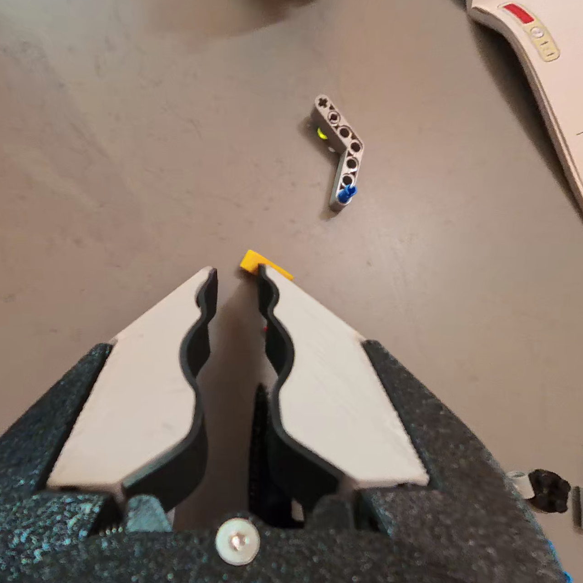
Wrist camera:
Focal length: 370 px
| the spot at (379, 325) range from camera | 0.166 meters |
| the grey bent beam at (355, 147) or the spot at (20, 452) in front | the spot at (20, 452) |
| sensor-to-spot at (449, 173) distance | 0.188 meters |
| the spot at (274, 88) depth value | 0.181 meters |
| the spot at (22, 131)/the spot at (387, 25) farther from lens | the spot at (387, 25) |
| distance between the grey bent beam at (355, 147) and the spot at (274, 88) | 0.049 meters |
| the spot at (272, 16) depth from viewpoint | 0.189 meters |
